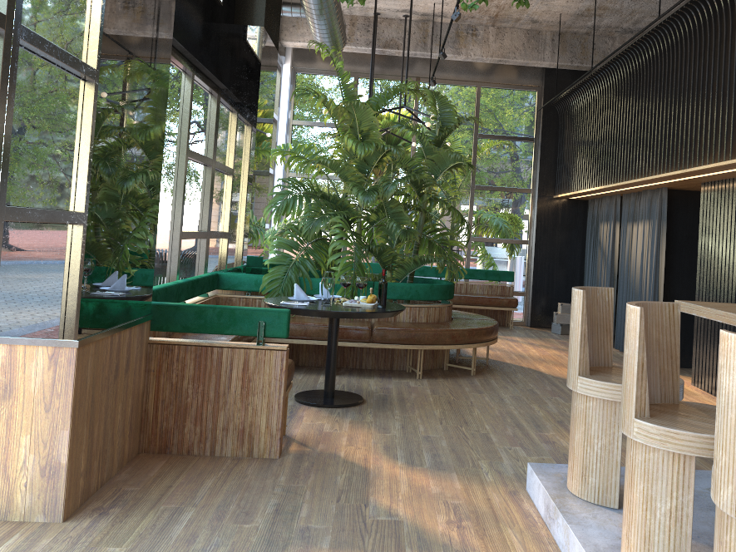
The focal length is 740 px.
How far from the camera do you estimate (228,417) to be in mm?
4382

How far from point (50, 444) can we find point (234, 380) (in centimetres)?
117

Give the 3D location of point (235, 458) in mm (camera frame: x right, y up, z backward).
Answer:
(-737, -1023, -4369)

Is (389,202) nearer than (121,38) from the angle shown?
No

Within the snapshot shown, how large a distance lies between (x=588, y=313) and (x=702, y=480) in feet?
3.54

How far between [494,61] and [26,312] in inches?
341

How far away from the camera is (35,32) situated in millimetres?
3275

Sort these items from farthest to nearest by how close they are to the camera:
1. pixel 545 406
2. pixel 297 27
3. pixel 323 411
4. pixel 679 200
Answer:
1. pixel 297 27
2. pixel 679 200
3. pixel 545 406
4. pixel 323 411

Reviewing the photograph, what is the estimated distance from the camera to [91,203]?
3.34 meters

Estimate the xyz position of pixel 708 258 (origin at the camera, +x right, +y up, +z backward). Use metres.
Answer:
(3.30, 0.16, -6.95)

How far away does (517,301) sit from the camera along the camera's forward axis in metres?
10.9

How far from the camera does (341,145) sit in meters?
7.38

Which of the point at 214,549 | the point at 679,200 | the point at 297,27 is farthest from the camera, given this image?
the point at 297,27

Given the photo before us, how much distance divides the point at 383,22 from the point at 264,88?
366cm

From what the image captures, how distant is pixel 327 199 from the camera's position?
7.89m

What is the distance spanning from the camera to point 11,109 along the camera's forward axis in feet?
10.8

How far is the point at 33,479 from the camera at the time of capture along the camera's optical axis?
3.39 m

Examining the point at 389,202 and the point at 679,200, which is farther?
the point at 679,200

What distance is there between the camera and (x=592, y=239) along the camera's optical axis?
35.3ft

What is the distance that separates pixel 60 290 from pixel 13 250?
263 millimetres

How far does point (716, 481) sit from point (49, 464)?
2694 millimetres

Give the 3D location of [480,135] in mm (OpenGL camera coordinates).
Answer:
(1756, 2209, -11358)

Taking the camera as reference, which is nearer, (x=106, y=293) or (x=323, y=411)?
(x=106, y=293)
